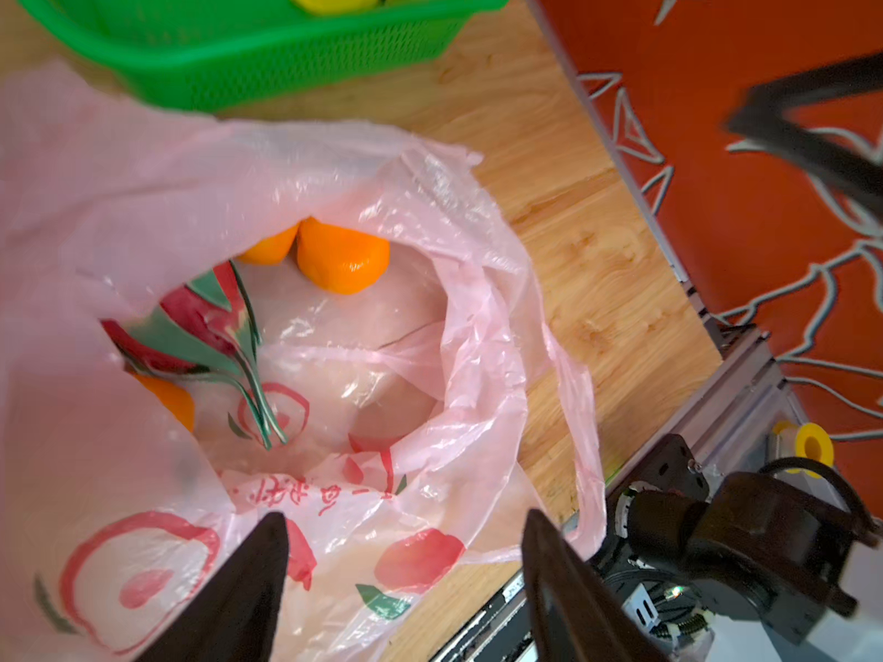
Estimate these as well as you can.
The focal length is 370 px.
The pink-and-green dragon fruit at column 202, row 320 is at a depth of 22.0 cm.
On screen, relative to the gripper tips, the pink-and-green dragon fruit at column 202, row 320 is higher.
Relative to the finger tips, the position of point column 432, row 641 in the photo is lower.
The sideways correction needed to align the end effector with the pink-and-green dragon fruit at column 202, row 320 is 11.6 cm to the left.
